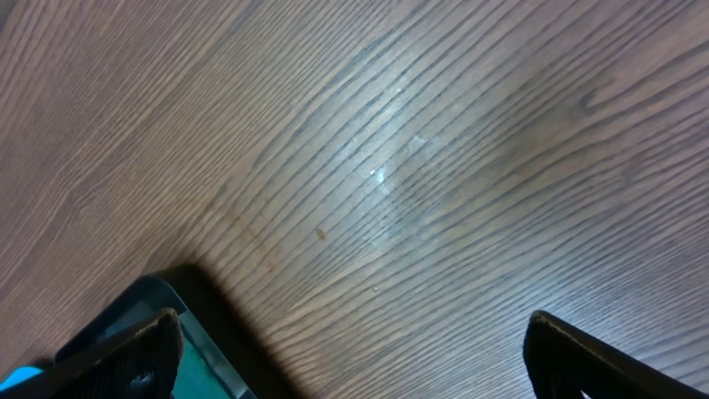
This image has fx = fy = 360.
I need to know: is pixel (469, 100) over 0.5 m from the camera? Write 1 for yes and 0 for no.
0
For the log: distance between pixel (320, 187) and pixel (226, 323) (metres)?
approx. 0.144 m
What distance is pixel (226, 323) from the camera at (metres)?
approx. 0.306 m
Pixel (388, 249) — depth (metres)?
approx. 0.277 m
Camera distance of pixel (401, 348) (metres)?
approx. 0.291 m
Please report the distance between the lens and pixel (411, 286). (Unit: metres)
approx. 0.278 m
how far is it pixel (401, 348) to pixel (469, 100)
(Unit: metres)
approx. 0.198 m
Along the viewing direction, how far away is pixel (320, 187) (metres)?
approx. 0.282 m
